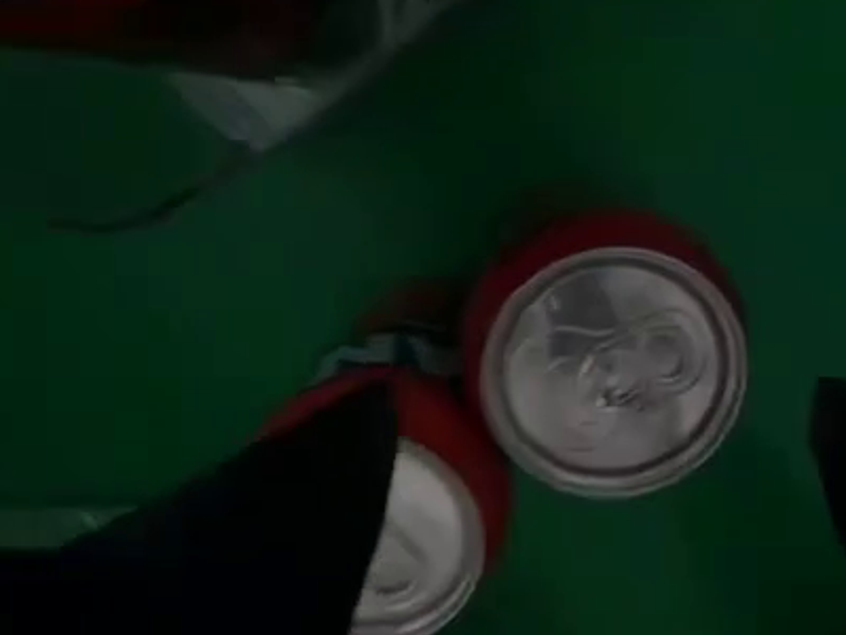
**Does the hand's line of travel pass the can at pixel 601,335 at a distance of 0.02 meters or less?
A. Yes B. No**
A

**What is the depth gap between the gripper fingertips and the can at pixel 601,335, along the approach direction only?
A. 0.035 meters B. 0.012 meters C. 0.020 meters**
A

